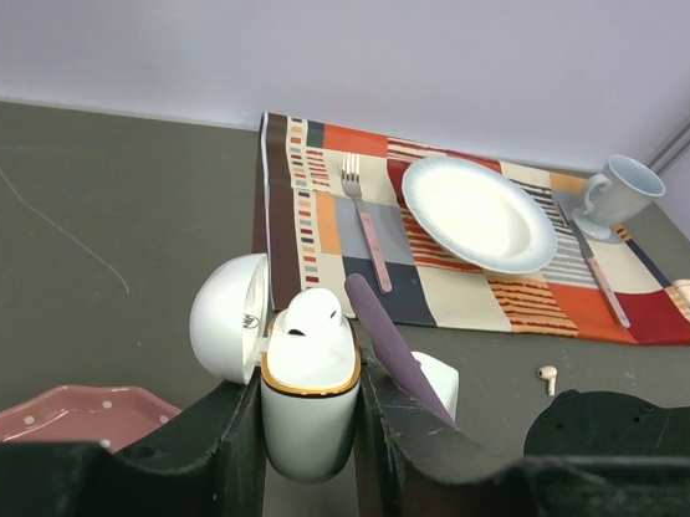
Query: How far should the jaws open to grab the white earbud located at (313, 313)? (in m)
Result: 0.014 meters.
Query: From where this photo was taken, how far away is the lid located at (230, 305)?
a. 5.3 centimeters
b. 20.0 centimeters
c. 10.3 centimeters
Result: c
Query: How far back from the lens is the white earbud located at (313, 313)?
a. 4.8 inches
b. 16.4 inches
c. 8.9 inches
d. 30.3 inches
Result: a
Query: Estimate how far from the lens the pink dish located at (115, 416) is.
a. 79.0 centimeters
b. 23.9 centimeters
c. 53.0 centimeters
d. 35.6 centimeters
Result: d
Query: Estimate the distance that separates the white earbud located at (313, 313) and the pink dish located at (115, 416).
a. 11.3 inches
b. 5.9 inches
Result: a
